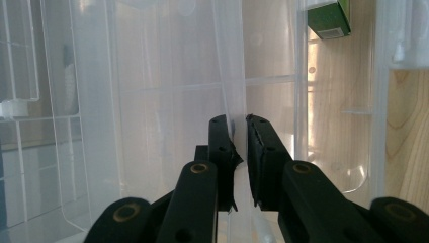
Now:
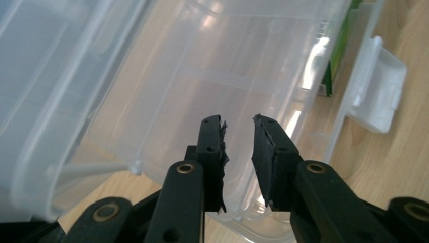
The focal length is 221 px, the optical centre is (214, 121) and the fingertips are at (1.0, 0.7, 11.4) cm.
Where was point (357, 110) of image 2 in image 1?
[402, 62]
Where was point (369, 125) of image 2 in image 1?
[422, 66]
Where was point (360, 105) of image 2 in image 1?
[405, 55]
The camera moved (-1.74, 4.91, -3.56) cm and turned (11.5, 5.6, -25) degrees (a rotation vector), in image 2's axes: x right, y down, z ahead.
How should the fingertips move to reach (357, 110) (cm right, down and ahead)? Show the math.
Same point in image 1: (402, 62)
Lens distortion: small
Without the rotation = (402, 62) rotated by (-11.5, -5.6, 25) degrees = (366, 183)
Parallax in y = 183 - 110 = 73 px
Pixels from centre = 183 - 121 = 62 px
Depth = (focal length * move down - pixels from centre * move ahead) / parallax = (221 * 4.91 - 62 * (-3.56)) / 73 = (1085.11 - (-220.72)) / 73 = 1305.83 / 73 = 17.9 cm
Right of the camera = (x - centre x) * depth / focal length = (357 - 214) * 17.9 / 221 = 11.6 cm
Down from the camera = (y - centre y) * depth / focal length = (110 - 121) * 17.9 / 221 = -0.9 cm
Offset = (right, down, depth) - fingertips = (11.6, -0.9, 17.9) - (1.0, 0.7, 11.4) = (10.6, -1.6, 6.5) cm
If I closed now, would that point be between the fingertips? no
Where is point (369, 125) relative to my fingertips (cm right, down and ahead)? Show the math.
Same point in image 1: (422, 66)
Lens distortion: small
Without the rotation = (422, 66) rotated by (-11.5, -5.6, 25) degrees = (381, 194)
Parallax in y = 194 - 125 = 69 px
Pixels from centre = 194 - 121 = 73 px
Depth = (focal length * move down - pixels from centre * move ahead) / parallax = (221 * 4.91 - 73 * (-3.56)) / 69 = (1085.11 - (-259.88)) / 69 = 1344.99 / 69 = 19.5 cm
Right of the camera: about 13.8 cm
Down from the camera: about 0.3 cm
Offset = (right, down, depth) - fingertips = (13.8, 0.3, 19.5) - (1.0, 0.7, 11.4) = (12.8, -0.4, 8.1) cm
If I closed now, would that point be between the fingertips? no
